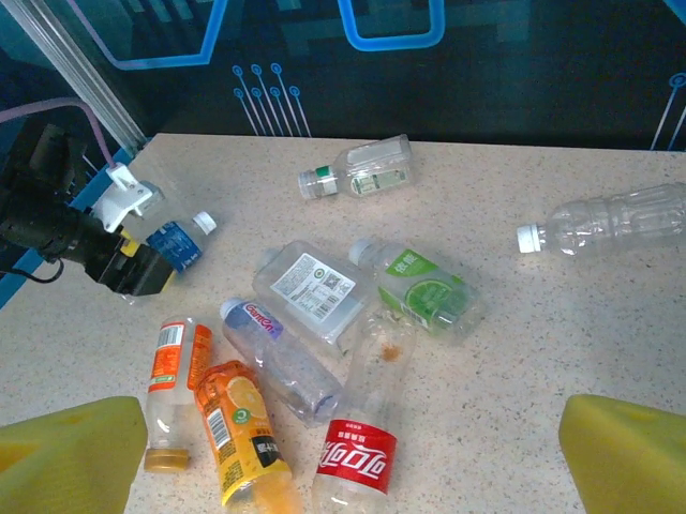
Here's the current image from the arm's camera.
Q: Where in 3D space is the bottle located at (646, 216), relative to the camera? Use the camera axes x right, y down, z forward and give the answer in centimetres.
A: (29.1, -4.3, 40.0)
